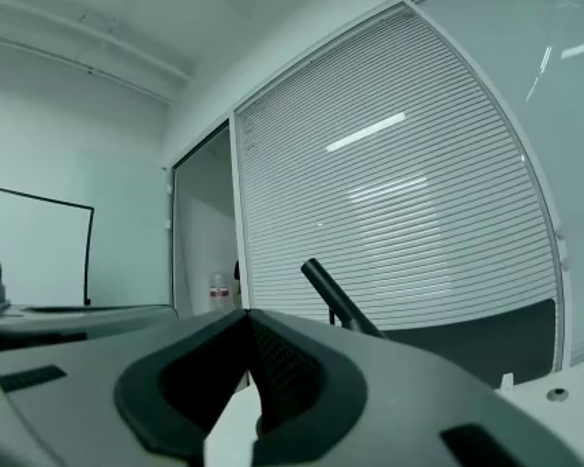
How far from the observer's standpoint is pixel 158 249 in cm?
150.3

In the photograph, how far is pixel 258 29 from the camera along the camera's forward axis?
1.178 meters

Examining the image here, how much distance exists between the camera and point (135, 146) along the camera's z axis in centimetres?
149.6

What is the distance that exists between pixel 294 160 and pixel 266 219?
31.7 centimetres

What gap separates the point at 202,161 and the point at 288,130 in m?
1.800

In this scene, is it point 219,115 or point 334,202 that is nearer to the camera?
point 334,202

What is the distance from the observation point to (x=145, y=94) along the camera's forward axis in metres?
1.656

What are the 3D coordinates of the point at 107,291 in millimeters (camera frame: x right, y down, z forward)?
(-1297, 458, 1106)

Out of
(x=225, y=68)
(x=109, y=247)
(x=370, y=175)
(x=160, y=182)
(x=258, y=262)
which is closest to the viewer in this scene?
(x=370, y=175)

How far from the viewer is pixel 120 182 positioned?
1.334m

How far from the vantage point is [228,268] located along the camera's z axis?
89.70 inches

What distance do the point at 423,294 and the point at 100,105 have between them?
106.96 inches

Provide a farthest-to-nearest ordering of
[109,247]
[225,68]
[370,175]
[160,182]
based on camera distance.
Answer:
1. [160,182]
2. [225,68]
3. [109,247]
4. [370,175]

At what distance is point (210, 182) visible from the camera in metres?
2.385

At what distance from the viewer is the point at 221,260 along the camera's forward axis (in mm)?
2251

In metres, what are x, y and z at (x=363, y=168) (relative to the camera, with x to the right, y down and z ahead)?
(0.285, -0.248, 0.779)

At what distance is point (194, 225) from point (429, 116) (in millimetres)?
2156

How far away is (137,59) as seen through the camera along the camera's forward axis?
130.6 cm

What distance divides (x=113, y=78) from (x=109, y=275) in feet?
6.740

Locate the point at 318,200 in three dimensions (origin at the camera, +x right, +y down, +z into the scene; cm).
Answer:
(11.5, -14.0, 87.3)

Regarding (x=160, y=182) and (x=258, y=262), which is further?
(x=160, y=182)

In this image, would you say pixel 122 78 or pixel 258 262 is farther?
pixel 122 78

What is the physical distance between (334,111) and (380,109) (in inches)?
8.09
